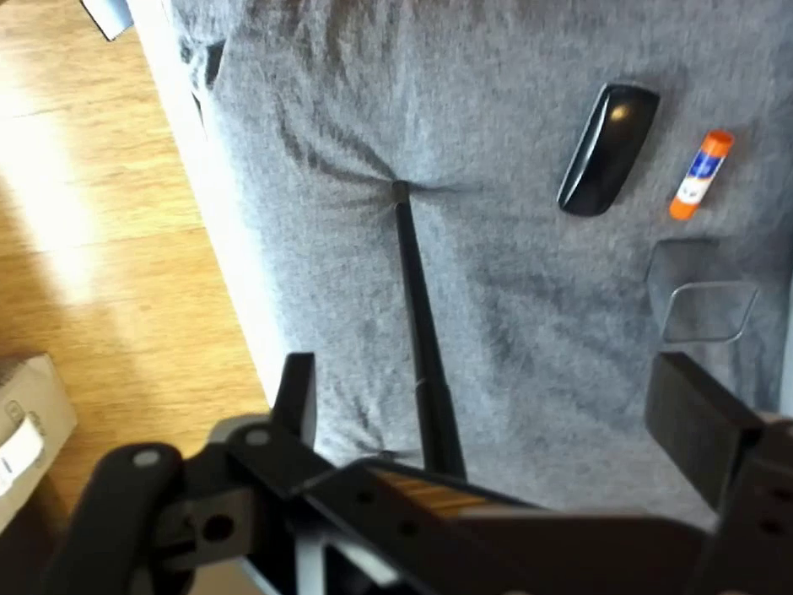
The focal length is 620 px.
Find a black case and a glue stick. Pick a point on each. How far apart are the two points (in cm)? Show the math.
Black case: pixel (607, 148), depth ≈ 68.2 cm
Glue stick: pixel (701, 175), depth ≈ 70.0 cm
Offset in the image plane ≈ 11.6 cm
Depth offset = 70.0 − 68.2 = 1.8 cm
Total distance = √(offset in the image plane² + depth offset²) = √(11.6² + 1.8²) = 11.7 cm
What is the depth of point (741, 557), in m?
0.076
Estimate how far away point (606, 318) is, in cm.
83.6
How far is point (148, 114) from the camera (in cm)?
120.9
